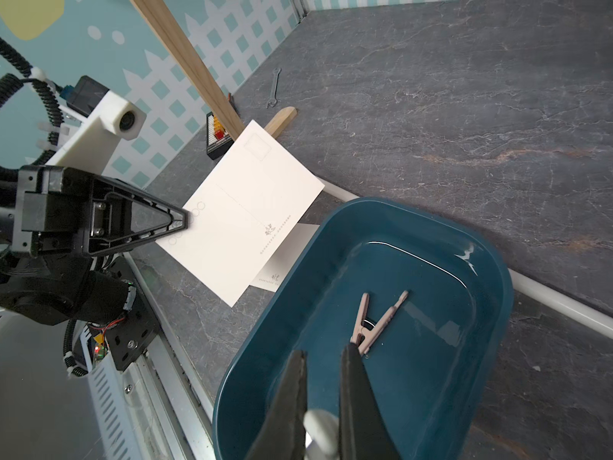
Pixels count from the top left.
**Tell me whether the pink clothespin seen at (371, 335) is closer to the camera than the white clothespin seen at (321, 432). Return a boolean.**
false

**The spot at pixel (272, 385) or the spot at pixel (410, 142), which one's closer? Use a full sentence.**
Of the spot at pixel (272, 385) and the spot at pixel (410, 142), the one nearer the lens is the spot at pixel (272, 385).

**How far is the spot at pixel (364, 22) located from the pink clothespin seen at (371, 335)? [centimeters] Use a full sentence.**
Going straight from the spot at pixel (364, 22) to the pink clothespin seen at (371, 335) covers 60.3 centimeters.

